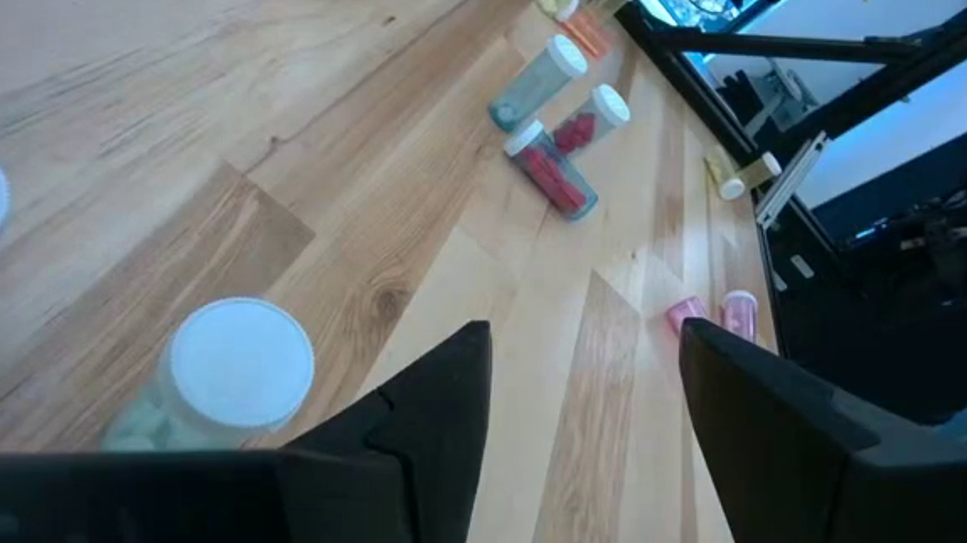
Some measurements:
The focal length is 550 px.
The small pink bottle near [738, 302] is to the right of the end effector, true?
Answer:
Yes.
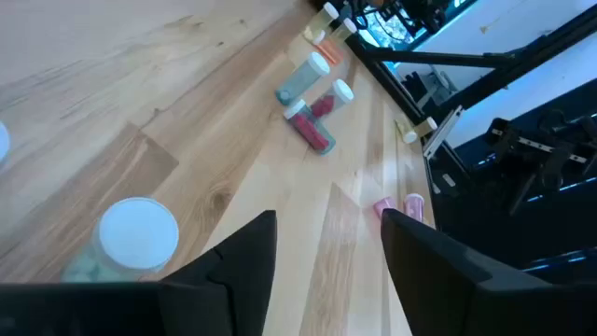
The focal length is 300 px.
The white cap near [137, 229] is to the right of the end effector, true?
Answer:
No.
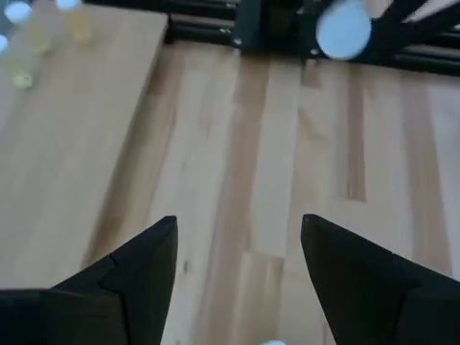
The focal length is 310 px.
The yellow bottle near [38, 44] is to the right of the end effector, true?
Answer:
No.
